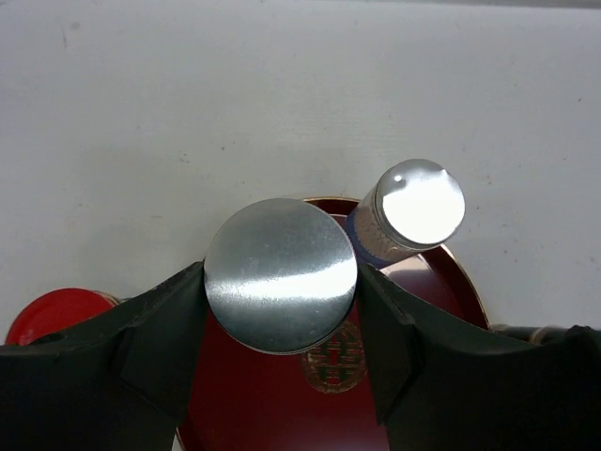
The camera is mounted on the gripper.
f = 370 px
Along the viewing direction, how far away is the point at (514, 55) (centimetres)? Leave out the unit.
46.1
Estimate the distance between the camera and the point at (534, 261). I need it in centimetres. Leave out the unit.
39.8
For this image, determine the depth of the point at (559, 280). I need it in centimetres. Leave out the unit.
39.6
